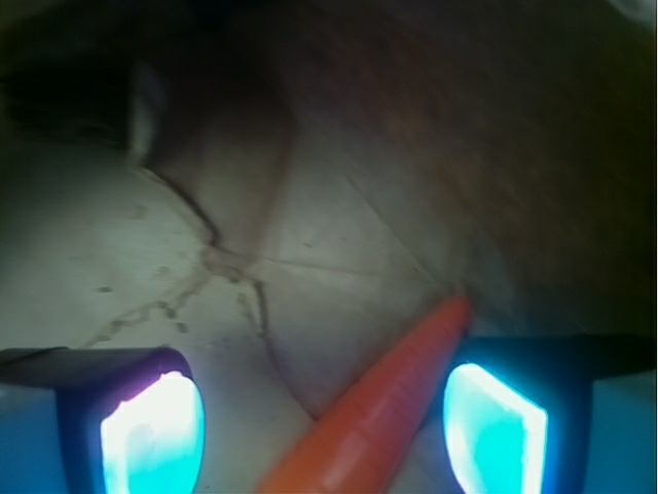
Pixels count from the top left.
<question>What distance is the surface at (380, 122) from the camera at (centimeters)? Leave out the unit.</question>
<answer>11.8</answer>
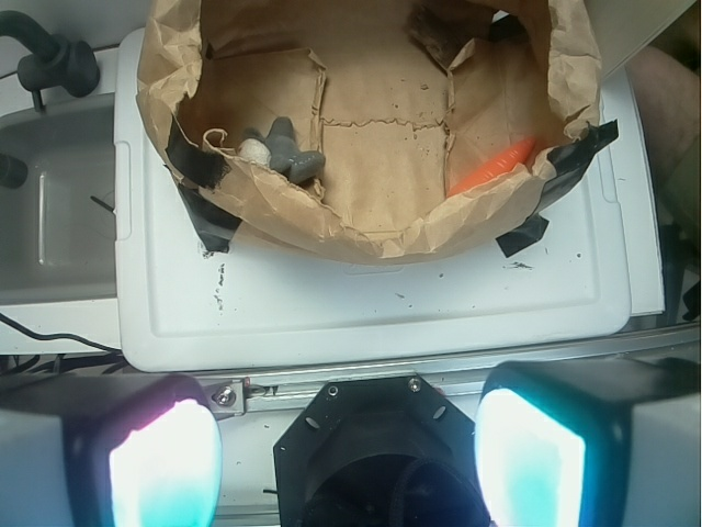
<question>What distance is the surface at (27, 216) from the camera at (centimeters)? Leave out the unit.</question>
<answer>34.6</answer>
